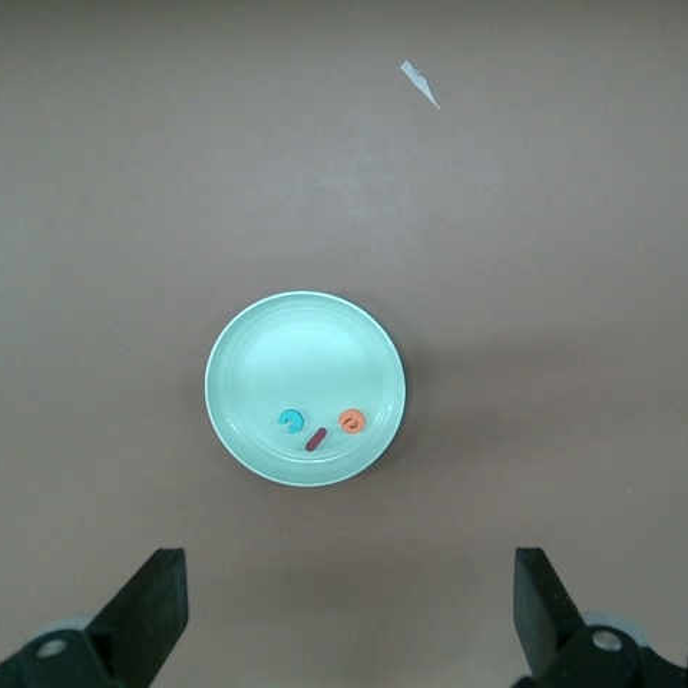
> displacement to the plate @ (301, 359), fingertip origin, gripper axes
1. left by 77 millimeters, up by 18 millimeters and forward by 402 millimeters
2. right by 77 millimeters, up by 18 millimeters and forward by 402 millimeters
1
